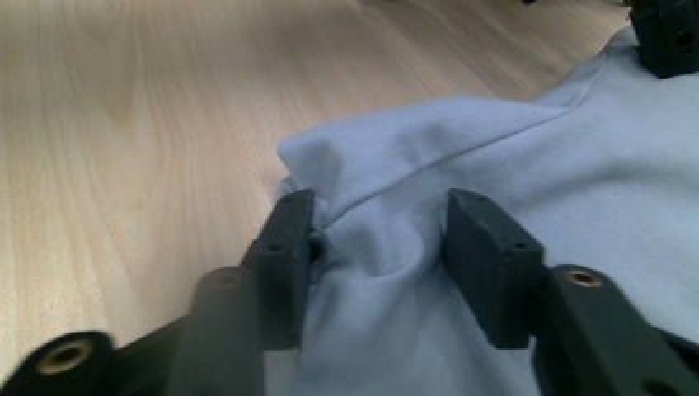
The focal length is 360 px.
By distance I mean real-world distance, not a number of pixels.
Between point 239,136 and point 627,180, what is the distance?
0.416 ft

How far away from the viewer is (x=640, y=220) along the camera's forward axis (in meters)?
0.10

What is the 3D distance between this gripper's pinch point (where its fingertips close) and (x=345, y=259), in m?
0.03

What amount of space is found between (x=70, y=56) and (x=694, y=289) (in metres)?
0.24

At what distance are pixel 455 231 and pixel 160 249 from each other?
8.8 cm

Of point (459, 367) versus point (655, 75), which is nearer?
point (459, 367)

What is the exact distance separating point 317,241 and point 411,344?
3.3cm

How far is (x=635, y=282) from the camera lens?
3.50 inches

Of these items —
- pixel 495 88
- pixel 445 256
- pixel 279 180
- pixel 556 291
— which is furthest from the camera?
pixel 495 88

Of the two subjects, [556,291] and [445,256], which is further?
[445,256]

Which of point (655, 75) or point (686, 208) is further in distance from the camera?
point (655, 75)

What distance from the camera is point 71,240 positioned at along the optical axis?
4.41 inches

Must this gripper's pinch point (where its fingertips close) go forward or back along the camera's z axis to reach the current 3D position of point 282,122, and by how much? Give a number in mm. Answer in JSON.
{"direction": "forward", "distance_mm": 28}

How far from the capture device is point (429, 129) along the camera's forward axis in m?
0.10

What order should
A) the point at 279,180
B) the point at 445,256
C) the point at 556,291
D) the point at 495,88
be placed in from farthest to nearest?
1. the point at 495,88
2. the point at 279,180
3. the point at 445,256
4. the point at 556,291

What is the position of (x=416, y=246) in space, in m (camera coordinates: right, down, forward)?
(0.017, 0.012, 0.089)

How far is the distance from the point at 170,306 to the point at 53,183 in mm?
66

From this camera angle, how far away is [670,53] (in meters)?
0.12

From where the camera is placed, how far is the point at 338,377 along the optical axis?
7.7cm

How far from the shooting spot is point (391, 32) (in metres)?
0.17

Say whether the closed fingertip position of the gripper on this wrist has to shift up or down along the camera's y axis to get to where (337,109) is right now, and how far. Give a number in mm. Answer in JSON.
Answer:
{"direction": "up", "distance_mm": 42}

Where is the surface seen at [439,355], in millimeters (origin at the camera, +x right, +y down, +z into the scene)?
(21, 36, 82)

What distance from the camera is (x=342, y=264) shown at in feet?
0.29

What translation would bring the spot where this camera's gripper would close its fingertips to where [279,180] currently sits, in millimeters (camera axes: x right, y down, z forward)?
(-33, -12, 13)

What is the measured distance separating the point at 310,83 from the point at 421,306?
105 millimetres

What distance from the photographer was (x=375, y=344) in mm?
79

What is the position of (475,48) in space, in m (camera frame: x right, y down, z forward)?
(0.060, -0.070, 0.168)
